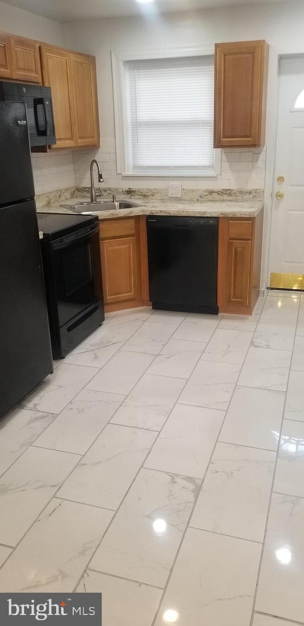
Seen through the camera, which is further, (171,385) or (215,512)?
(171,385)

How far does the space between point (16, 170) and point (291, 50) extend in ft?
8.77

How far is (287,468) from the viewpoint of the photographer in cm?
227

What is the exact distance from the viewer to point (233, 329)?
392 centimetres

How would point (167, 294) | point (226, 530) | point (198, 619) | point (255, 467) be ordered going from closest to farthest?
point (198, 619)
point (226, 530)
point (255, 467)
point (167, 294)

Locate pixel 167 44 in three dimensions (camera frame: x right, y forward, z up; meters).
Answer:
(0.14, 4.20, 2.28)

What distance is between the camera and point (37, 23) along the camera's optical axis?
4070 mm

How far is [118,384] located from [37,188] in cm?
207

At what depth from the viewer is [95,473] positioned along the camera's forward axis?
2270 mm

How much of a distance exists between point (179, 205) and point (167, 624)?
3.26 m

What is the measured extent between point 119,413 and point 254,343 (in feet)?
4.33

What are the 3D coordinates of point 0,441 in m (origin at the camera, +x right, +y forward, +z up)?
(-0.78, 2.54, -0.66)

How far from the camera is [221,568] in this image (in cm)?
174

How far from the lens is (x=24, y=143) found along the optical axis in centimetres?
261

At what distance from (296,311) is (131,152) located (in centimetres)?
213

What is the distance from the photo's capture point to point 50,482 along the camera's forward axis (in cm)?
222

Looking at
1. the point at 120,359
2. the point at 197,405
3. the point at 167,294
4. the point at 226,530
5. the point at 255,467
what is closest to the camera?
the point at 226,530

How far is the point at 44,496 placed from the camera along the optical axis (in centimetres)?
213

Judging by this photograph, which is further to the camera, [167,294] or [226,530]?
[167,294]

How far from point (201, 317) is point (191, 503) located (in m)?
2.30

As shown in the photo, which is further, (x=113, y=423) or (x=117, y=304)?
(x=117, y=304)

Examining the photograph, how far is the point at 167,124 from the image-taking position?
452 cm

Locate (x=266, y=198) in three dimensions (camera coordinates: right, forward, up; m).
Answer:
(1.02, 4.42, 1.02)
